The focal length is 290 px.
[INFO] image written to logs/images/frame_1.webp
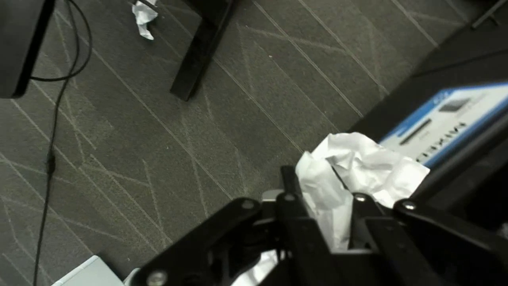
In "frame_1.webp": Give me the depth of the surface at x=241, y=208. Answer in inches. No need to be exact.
5 in
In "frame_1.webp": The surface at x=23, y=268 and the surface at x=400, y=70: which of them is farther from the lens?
the surface at x=23, y=268
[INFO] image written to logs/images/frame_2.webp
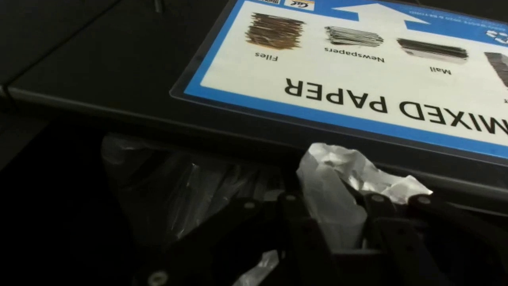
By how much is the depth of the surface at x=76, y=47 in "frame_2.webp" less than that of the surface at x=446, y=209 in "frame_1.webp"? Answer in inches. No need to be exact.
5 in
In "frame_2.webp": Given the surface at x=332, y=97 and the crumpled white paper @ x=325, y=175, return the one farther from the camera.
the surface at x=332, y=97
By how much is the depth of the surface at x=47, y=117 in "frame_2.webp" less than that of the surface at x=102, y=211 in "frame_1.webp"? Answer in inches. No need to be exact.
39 in
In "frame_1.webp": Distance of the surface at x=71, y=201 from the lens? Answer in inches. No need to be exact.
47 in
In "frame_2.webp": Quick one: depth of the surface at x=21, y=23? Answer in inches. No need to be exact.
8 in
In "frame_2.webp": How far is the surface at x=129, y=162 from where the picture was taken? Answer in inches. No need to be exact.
10 in
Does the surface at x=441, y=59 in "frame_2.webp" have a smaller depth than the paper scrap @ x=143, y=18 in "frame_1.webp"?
yes
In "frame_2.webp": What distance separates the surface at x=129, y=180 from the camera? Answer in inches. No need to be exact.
10 in
